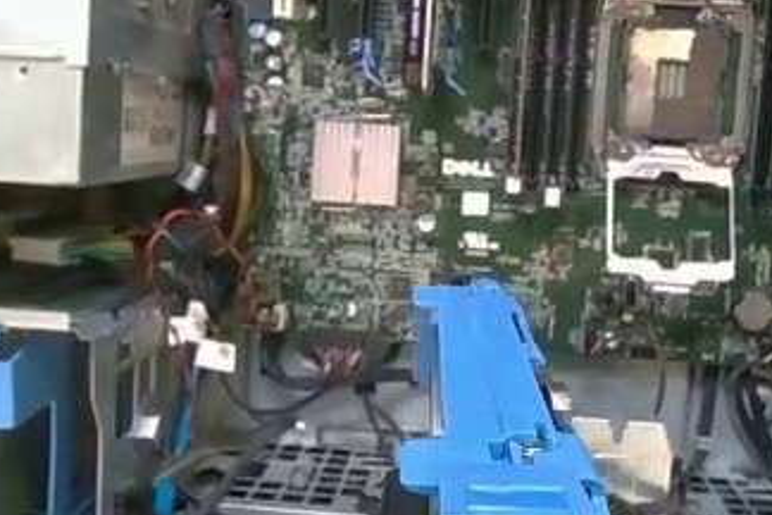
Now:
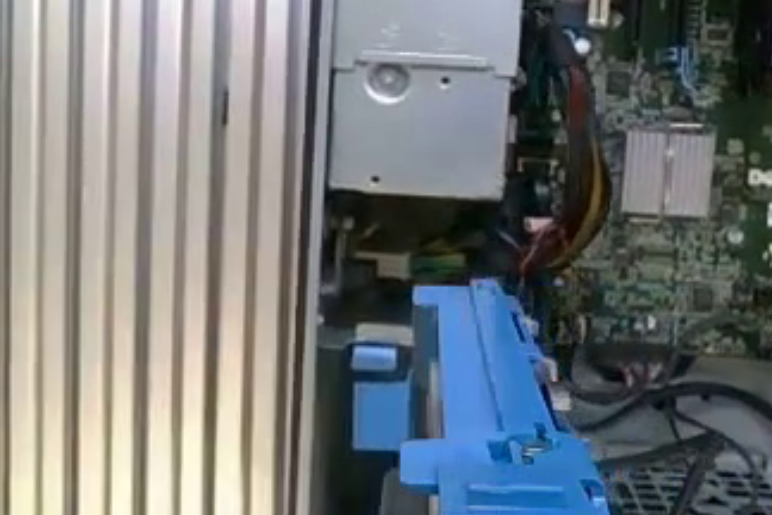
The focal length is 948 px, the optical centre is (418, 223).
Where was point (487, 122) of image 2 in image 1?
[63, 110]
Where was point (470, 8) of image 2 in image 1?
[41, 0]
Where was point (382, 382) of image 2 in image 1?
out of view
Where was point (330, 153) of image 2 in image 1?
out of view
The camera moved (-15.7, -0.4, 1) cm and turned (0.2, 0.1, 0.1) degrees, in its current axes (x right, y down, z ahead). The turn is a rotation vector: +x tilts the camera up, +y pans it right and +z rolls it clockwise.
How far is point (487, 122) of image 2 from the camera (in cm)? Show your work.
In image 1: (63, 110)
Lens distortion: small
Without the rotation = (63, 110) rotated by (-0.2, -0.1, -0.1) degrees = (61, 114)
Disparity in x = 61 - 487 = -426 px
Pixels from centre = 61 - 418 = -357 px
Depth = (focal length * move right - pixels from centre * move ahead) / disparity = (948 * (-15.7) - (-357) * 1) / (-426) = (-14883.6 - (-357)) / (-426) = -14526.6 / (-426) = 34.1 cm
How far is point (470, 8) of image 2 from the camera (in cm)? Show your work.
In image 1: (41, 0)
Lens distortion: small
Without the rotation = (41, 0) rotated by (-0.2, -0.1, -0.1) degrees = (39, 4)
Disparity in x = 39 - 470 = -431 px
Pixels from centre = 39 - 418 = -379 px
Depth = (focal length * move right - pixels from centre * move ahead) / disparity = (948 * (-15.7) - (-379) * 1) / (-431) = (-14883.6 - (-379)) / (-431) = -14504.6 / (-431) = 33.7 cm
